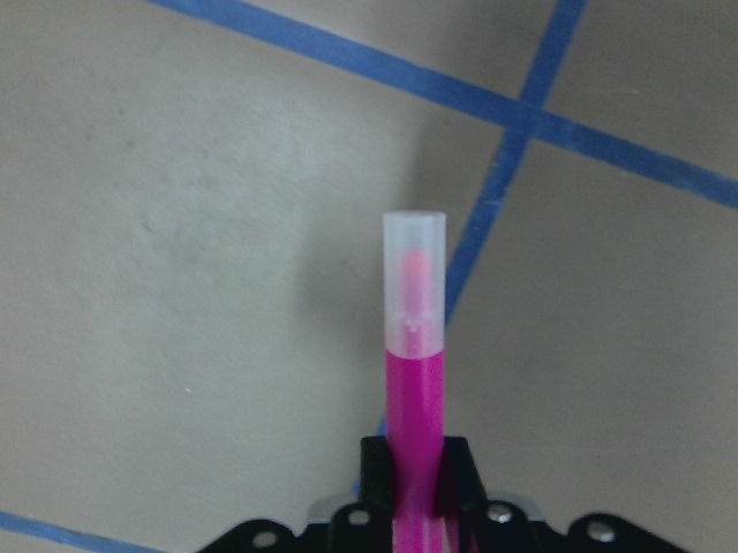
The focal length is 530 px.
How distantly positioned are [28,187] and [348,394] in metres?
0.147

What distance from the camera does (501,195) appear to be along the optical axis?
0.204 metres

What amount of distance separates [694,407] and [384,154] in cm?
17.5

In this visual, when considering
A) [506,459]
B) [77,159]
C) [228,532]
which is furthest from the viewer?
[506,459]

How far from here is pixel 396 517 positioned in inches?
4.46

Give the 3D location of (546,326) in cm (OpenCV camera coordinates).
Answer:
(7.2, 2.0, 22.1)

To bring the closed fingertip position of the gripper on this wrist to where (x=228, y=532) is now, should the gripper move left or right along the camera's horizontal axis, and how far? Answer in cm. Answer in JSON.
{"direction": "left", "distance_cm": 4.1}

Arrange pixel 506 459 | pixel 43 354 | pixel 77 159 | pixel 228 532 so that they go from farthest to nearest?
pixel 506 459, pixel 43 354, pixel 77 159, pixel 228 532

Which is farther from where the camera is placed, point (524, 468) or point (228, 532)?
point (524, 468)

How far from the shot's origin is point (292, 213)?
0.668 feet

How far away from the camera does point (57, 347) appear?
0.217 metres

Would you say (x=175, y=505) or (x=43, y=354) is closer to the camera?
(x=43, y=354)

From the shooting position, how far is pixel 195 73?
0.615ft

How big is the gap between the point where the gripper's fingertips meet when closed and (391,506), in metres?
0.047

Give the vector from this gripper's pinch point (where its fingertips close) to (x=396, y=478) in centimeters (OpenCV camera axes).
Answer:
(-0.7, -0.8, -2.8)

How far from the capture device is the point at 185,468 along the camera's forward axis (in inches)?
9.32

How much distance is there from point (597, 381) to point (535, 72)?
0.427 feet

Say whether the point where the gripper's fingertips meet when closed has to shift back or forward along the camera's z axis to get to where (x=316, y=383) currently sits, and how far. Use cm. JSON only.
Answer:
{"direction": "forward", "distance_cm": 6.6}

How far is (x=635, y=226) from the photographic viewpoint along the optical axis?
209 millimetres

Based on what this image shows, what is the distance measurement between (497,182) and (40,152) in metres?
0.168

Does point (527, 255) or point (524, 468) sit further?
point (524, 468)

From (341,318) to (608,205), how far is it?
0.113 m

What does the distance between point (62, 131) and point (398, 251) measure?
0.138m

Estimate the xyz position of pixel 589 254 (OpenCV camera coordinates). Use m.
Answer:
(0.086, -0.010, 0.212)

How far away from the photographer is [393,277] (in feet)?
0.459

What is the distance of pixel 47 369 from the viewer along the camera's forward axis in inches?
8.67

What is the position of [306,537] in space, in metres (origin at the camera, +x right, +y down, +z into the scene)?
(-0.013, 0.051, 0.106)
